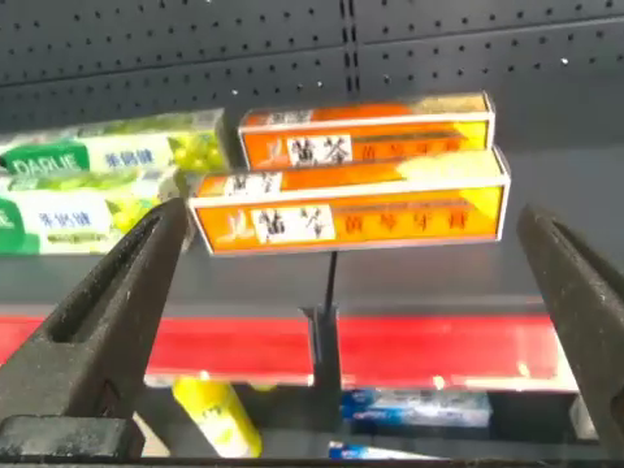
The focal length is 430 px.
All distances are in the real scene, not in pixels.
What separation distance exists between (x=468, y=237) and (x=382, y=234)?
0.168 ft

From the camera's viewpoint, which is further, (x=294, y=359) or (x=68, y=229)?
(x=68, y=229)

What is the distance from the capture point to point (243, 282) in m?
0.260

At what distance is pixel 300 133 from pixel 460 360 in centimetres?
19.2

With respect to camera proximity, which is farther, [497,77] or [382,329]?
[497,77]

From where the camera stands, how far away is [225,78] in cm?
45.9

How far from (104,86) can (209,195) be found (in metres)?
0.313

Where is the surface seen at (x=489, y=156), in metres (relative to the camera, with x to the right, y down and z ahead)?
(0.104, -0.045, 0.245)

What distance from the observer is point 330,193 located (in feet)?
0.811

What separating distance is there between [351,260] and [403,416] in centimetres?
39.9

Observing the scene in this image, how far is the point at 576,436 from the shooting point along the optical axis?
0.537 metres

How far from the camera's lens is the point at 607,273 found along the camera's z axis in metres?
0.095

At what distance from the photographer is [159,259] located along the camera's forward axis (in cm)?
10.8

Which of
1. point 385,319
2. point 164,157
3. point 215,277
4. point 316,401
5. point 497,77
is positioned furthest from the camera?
point 316,401

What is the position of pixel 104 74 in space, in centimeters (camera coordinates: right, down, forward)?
(-23.0, -17.7, 47.4)

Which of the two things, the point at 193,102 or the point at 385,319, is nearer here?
the point at 385,319

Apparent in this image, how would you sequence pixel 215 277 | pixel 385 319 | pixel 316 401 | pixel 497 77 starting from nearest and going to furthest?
pixel 385 319
pixel 215 277
pixel 497 77
pixel 316 401

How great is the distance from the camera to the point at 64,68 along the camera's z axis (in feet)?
1.562

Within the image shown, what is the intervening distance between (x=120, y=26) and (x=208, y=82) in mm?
102

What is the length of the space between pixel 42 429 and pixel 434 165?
0.227 metres

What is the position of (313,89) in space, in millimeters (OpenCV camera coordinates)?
(3, -154, 451)

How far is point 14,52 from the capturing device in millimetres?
472

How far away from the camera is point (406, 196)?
0.242m
